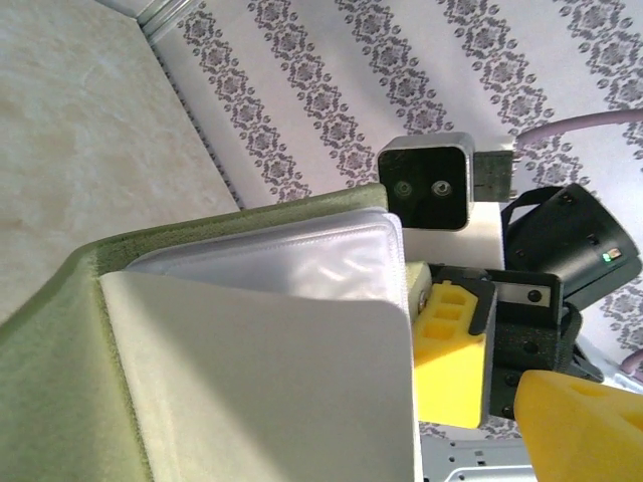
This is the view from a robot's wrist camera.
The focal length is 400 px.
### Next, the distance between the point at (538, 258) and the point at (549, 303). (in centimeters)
It's about 6.7 cm.

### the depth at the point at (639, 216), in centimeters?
The camera is 59.7 cm from the point at (639, 216).

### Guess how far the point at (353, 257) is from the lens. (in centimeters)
Maybe 7.2 cm.

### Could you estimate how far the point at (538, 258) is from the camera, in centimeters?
Around 23.7 cm.

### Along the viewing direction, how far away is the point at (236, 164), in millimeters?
761 mm from the camera.

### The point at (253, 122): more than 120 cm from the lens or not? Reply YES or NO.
NO

